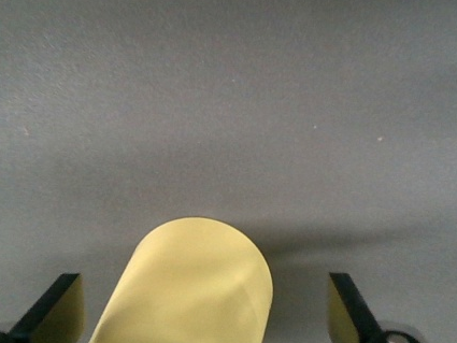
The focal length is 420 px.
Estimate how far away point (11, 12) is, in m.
0.20
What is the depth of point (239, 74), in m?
0.20
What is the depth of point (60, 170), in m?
0.21
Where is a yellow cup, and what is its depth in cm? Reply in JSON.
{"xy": [188, 312], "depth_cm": 14.4}
